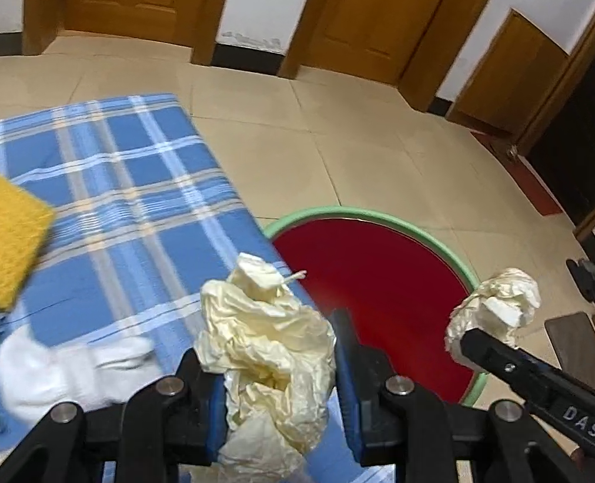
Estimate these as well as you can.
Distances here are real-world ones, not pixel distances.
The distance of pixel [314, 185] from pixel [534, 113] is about 205 cm.
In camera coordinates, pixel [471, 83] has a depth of 195 cm.
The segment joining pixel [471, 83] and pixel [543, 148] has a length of 86 cm.
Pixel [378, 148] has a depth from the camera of 156 cm.
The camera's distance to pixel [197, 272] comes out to 23 cm.
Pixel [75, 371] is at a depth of 13 cm.
